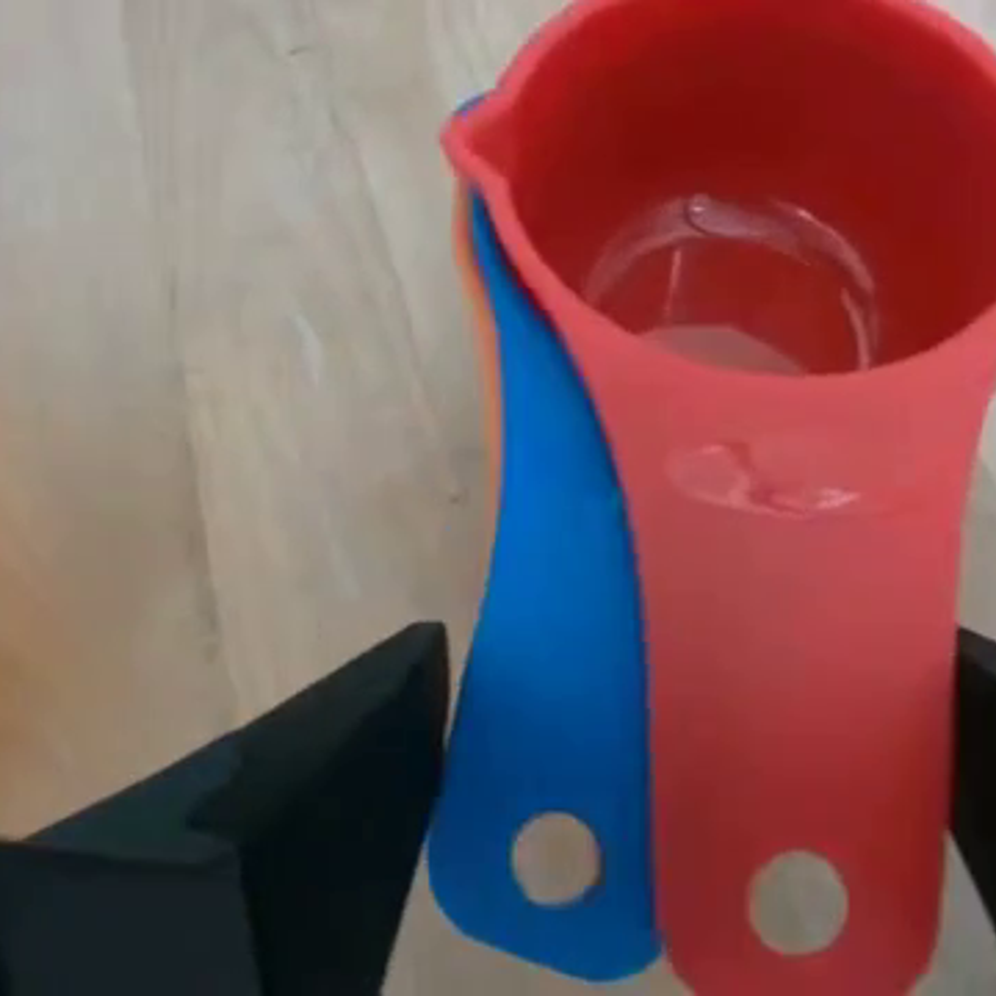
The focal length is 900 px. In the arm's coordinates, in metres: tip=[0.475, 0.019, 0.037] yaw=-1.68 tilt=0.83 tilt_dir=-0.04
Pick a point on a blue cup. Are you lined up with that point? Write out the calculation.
Blue cup: pixel (540, 690)
Spot straight below the gripper: (674, 656)
Offset right in the picture ≈ -0.014 m
Offset up in the picture ≈ -0.007 m
Picture right, in the arm's axes = (cos(yaw), sin(yaw)) = (cos(-1.68), sin(-1.68)) = (-0.109, -0.994)
Picture up, in the arm's axes = (-sin(yaw), cos(yaw)) = (0.994, -0.109)
Move = offset right × picture right + offset up × picture up = -0.014 × (-0.109, -0.994) + (-0.007) × (0.994, -0.109) = (-0.005, 0.015) m
New position = tip + move = (0.475, 0.019) + (-0.005, 0.015) = (0.470, 0.034) m
Distance to move = √((-0.005)² + 0.015²) = 0.016 m
Lined up (within 0.02 m)? 0.016 < 0.02, so yes
